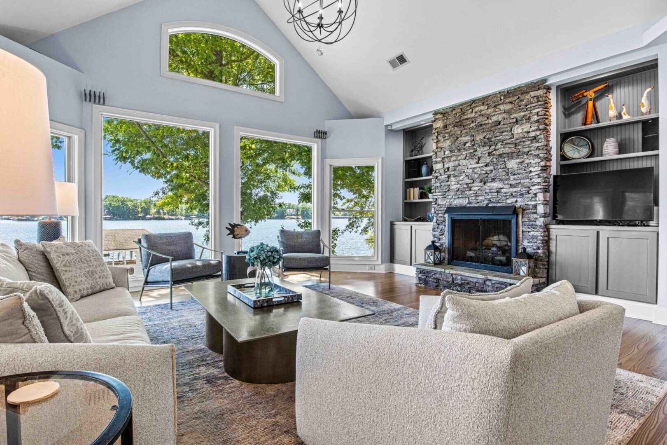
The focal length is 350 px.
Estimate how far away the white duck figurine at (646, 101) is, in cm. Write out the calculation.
Endpoints: (648, 87), (644, 115)
Real size ~ 29.1 cm
Size in the image = sqrt((648 - 644)**2 + (115 - 87)**2) = 28 px
Distance from the camera = focal length * real size / size in the image = 350 * 29.1 / 28 = 363.8 cm
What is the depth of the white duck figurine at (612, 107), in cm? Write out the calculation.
Endpoints: (610, 94), (613, 120)
Real size ~ 29.8 cm
Size in the image = sqrt((613 - 610)**2 + (120 - 94)**2) = 26 px
Distance from the camera = focal length * real size / size in the image = 350 * 29.8 / 26 = 401.2 cm
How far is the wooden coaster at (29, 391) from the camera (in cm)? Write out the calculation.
Endpoints: (6, 401), (59, 384)
Real size ~ 12.8 cm
Size in the image = sqrt((59 - 6)**2 + (401 - 384)**2) = 56 px
Distance from the camera = focal length * real size / size in the image = 350 * 12.8 / 56 = 80.0 cm
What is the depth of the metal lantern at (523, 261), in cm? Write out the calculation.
Endpoints: (523, 247), (523, 276)
Real size ~ 35.1 cm
Size in the image = 276 - 247 = 29 px
Distance from the camera = focal length * real size / size in the image = 350 * 35.1 / 29 = 423.6 cm
